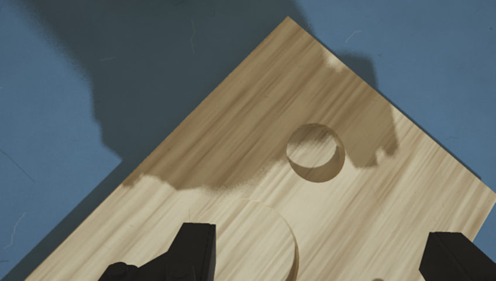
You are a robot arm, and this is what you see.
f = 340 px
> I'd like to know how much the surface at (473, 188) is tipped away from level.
0°
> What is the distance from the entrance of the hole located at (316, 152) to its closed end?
0.6 centimetres
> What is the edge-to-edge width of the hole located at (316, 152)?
2.7 centimetres
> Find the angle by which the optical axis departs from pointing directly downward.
16°
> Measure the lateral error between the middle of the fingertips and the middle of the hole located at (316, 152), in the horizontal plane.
4.0 centimetres
